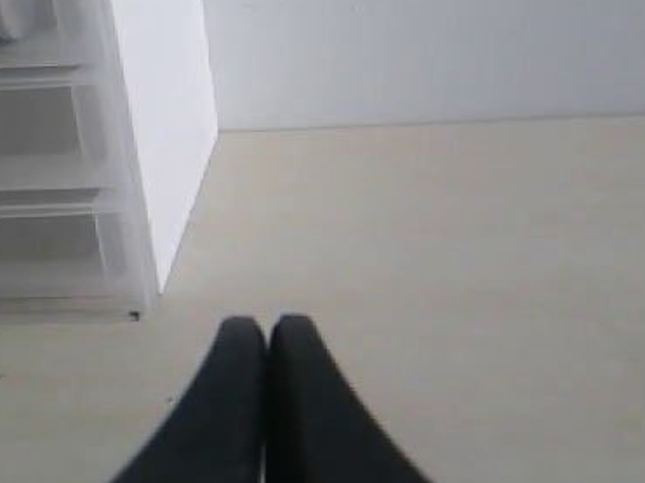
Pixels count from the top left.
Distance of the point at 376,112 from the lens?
Depth: 692 mm.
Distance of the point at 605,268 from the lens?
Depth: 513 mm.
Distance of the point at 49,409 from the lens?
Depth: 439 mm.
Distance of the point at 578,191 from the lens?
Depth: 594 mm.
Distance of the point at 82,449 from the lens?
Depth: 414 mm.
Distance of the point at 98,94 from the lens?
Depth: 442 mm.
